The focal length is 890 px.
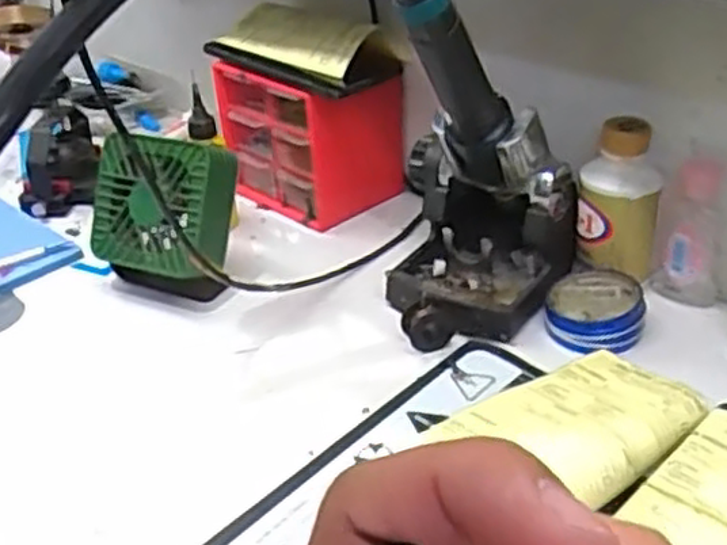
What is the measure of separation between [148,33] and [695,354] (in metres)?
0.629

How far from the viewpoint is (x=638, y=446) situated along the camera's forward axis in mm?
457

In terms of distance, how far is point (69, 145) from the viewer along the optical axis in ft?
2.515

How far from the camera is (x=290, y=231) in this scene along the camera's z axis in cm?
72.3

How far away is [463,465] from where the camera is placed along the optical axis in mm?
131

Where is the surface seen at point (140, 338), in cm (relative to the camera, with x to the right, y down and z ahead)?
(-16.0, 4.7, 63.5)

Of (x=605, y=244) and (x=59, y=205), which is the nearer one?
(x=605, y=244)

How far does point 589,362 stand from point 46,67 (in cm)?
34.4

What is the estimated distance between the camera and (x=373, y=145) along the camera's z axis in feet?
2.312

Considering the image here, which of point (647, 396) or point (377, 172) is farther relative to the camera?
point (377, 172)

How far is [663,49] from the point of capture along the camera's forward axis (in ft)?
2.401

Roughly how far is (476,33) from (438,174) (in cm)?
13.6

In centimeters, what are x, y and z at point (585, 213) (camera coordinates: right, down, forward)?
(14.8, -3.9, 59.1)

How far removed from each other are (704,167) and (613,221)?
6.4 cm

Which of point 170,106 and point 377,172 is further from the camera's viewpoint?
point 170,106

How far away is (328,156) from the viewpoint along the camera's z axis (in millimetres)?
697

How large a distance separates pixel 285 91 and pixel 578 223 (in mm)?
243

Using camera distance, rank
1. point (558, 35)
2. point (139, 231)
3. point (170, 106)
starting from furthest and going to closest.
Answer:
point (170, 106) → point (558, 35) → point (139, 231)

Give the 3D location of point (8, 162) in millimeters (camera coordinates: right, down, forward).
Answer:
(-338, -105, 841)

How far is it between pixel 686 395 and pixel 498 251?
18.6cm

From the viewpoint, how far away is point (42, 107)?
75.1cm

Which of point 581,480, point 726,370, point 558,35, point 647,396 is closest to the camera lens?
point 581,480

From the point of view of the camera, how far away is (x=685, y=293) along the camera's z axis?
600mm
